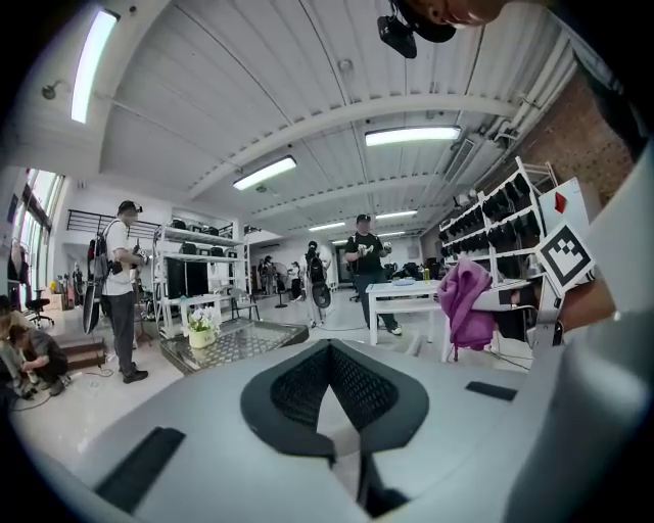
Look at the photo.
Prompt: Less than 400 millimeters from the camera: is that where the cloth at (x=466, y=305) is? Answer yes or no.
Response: yes

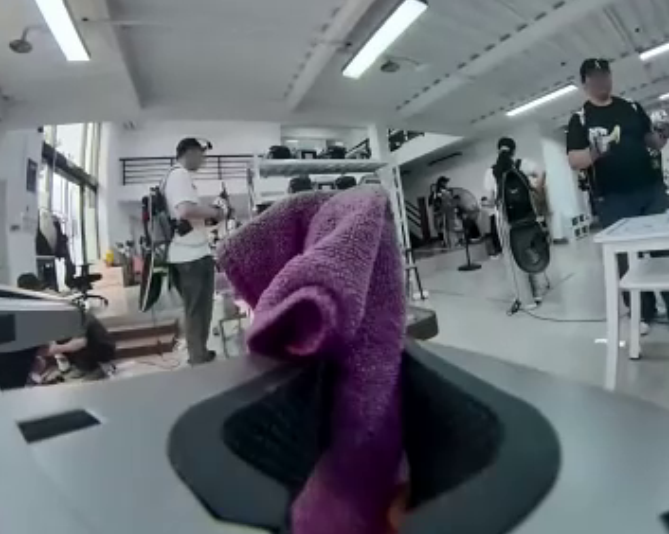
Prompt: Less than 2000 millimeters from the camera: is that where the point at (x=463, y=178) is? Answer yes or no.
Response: no

